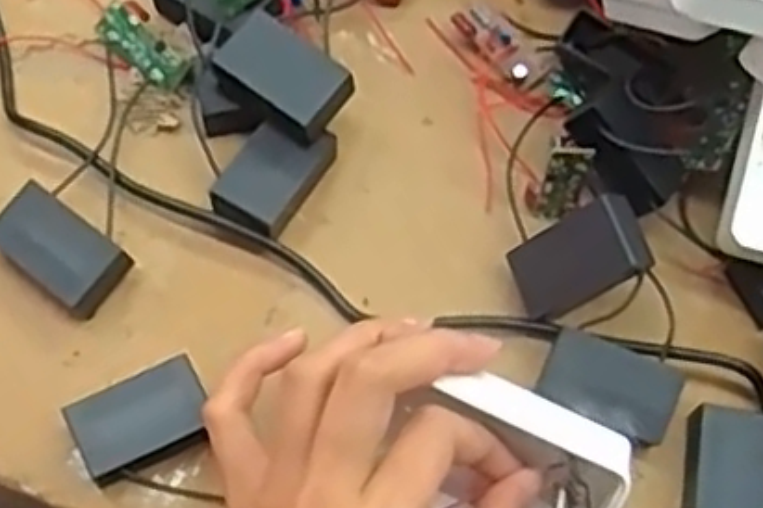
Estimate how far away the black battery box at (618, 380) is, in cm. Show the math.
Edges: (545, 359), (673, 414)
Physical size ≈ 5.2 cm
Size in the image = √((673 - 545)² + (414 - 359)²) = 139 px
Focal length ≈ 1080 px
Distance from the camera = focal length · physical size / size in the image = 1080 · 5.2 / 139 = 40.4 cm
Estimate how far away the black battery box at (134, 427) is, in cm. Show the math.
Edges: (77, 450), (205, 391)
Physical size ≈ 5.1 cm
Size in the image = √((205 - 77)² + (450 - 391)²) = 141 px
Distance from the camera = focal length · physical size / size in the image = 1080 · 5.1 / 141 = 39.1 cm
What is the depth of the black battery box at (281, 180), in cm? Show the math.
Edges: (331, 132), (256, 232)
Physical size ≈ 5.0 cm
Size in the image = √((331 - 256)² + (232 - 132)²) = 125 px
Distance from the camera = focal length · physical size / size in the image = 1080 · 5.0 / 125 = 43.2 cm
